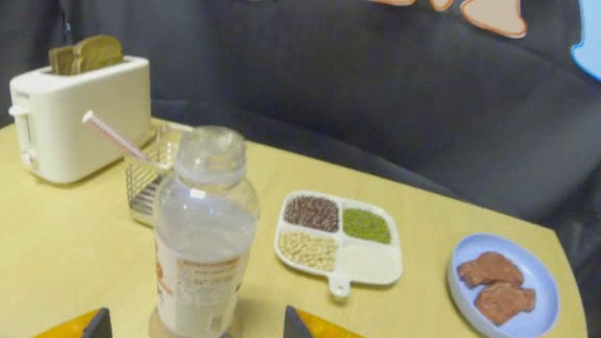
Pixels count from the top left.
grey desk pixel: not in view
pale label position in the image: [203, 294]
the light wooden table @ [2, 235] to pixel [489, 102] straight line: 0.820 meters
